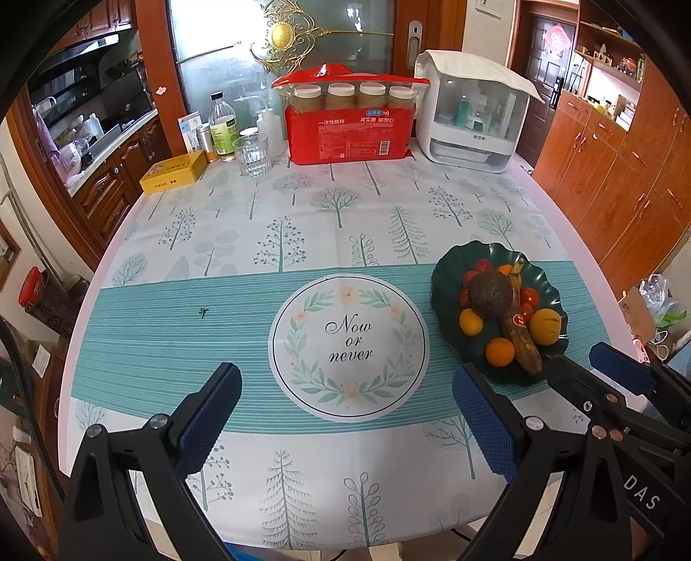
[request] What depth does the camera see the surface at (273,359) at? Round it. Say it as you would aloud.
[reply] Thirty-one centimetres.
[request] Of the two, the white appliance seen at (473,112) and the surface at (131,184), which is closest to the camera?
[reply] The white appliance seen at (473,112).
[request] What's the camera's distance to the yellow tin seen at (173,173)? Round it. Say it as you would aloud.
[reply] Fifty-two centimetres.
[request] the depth at the surface at (352,282)? Round it. Say it as you would aloud.
[reply] Thirty-eight centimetres.
[request] Which is at less depth: the surface at (290,510) or the surface at (565,294)?
[reply] The surface at (290,510).
[request] For the log: distance between the white appliance seen at (473,112) and the yellow tin seen at (173,173)? Round it. Say it as you would aloud.
[reply] Seventy-five centimetres.
[request] Need depth of the surface at (292,234) from the camera. Round it. Say it as you would aloud.
[reply] Forty-four centimetres.
